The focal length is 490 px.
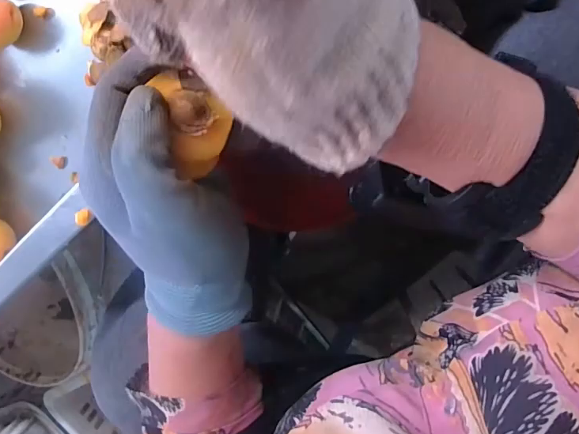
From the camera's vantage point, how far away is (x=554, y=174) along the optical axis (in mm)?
146

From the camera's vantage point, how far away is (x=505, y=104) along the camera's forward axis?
0.133 metres

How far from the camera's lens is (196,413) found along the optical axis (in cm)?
25.7

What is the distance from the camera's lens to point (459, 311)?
0.262 m

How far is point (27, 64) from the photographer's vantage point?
13.03 inches

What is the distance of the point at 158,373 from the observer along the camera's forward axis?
0.839ft

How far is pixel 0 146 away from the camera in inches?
14.45

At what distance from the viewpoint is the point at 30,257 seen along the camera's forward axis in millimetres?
332

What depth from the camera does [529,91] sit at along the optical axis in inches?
5.42
